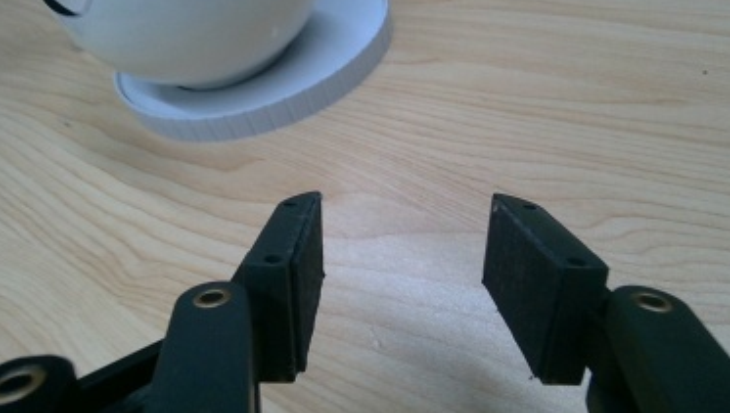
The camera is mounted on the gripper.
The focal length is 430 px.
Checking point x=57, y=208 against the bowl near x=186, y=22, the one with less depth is the bowl near x=186, y=22.
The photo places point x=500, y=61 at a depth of 21.6cm.
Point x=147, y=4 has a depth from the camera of 16.0cm.
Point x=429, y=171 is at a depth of 17.9cm.
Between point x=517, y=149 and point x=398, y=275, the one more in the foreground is point x=398, y=275.
